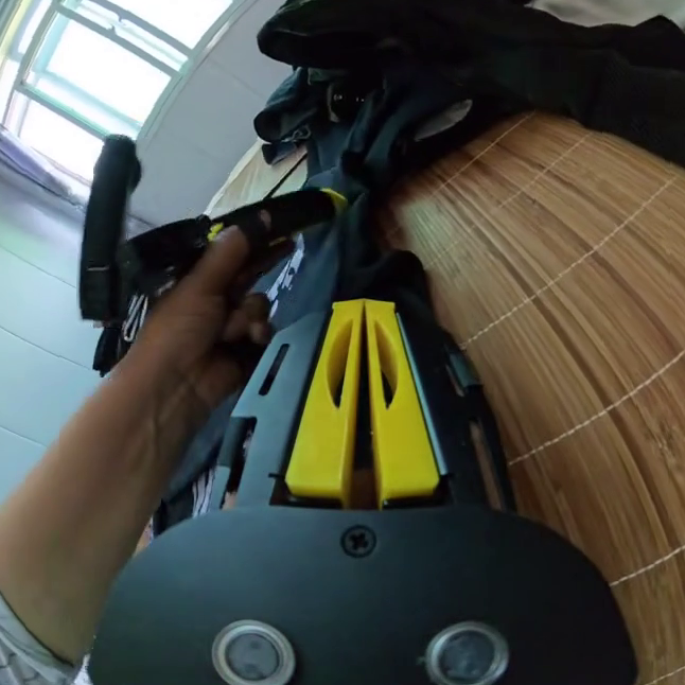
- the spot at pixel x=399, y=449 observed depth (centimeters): 6.8
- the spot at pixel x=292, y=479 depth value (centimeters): 6.4
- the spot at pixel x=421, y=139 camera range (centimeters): 21.4
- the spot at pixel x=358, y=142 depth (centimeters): 27.8
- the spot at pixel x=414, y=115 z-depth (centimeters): 20.3
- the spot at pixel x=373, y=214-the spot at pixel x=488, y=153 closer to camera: spot at pixel x=488, y=153
